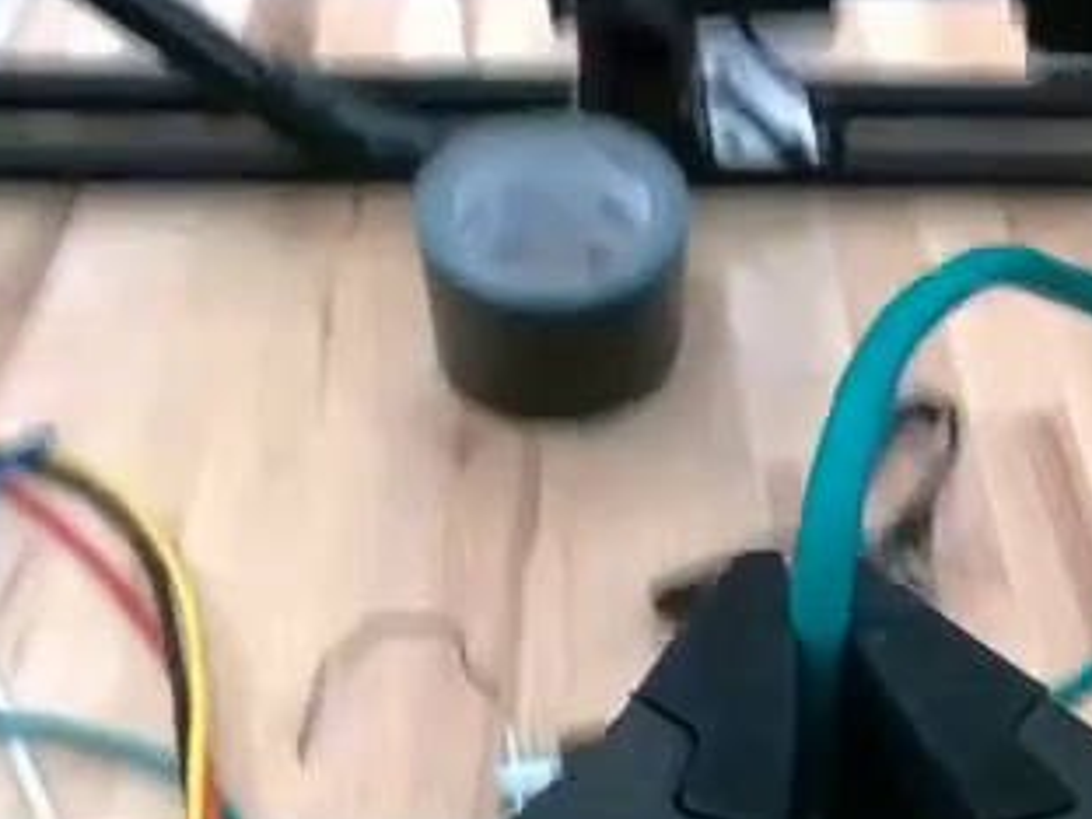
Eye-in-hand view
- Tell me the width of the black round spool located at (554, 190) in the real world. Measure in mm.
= 97
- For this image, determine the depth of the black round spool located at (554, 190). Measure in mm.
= 440
